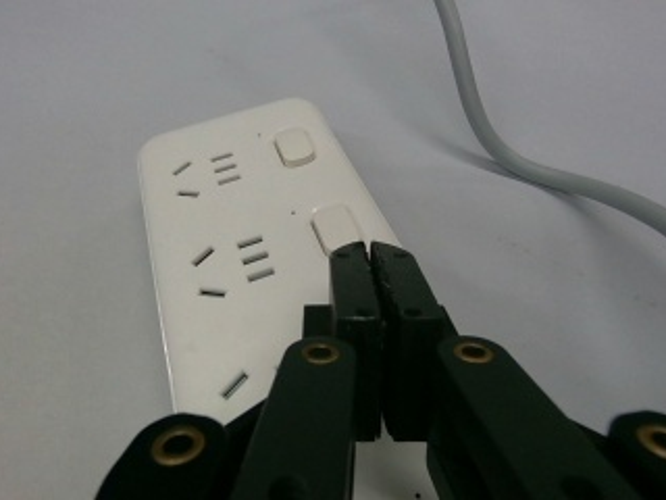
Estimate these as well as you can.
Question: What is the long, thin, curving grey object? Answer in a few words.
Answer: A cable.

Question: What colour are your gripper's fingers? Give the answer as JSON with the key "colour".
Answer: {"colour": "black"}

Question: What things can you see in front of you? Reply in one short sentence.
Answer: I can see a power strip, a cable and my black gripper on a plain pale surface.

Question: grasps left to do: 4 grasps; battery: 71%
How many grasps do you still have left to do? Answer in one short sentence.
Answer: I have 4 grasps left to do.

Question: Distance of the spot at pixel (57,167) relative to the power strip at (221,251)? (in meters) Digits only.
Answer: 0.126

Question: Can you tell if the spot at pixel (631,61) is closer to the camera than the spot at pixel (492,330)?
Answer: no

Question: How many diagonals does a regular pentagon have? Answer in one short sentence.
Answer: A regular pentagon has five diagonals.

Question: Okay, the spot at pixel (623,119) versus the power strip at (221,251): which one's closer to the camera?
Answer: power strip at (221,251)

Question: Give the depth of the spot at pixel (625,103) relative to the camera. (in meters) Digits only.
Answer: 0.204

